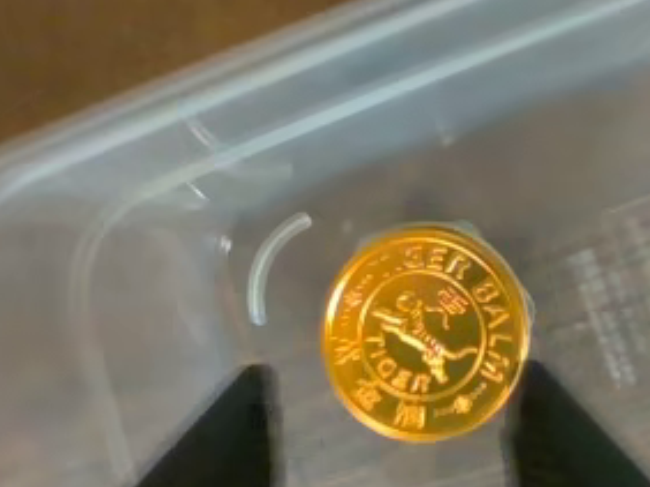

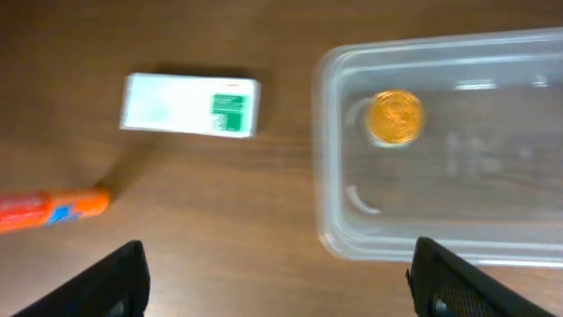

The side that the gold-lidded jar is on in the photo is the right.
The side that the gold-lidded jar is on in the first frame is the right.
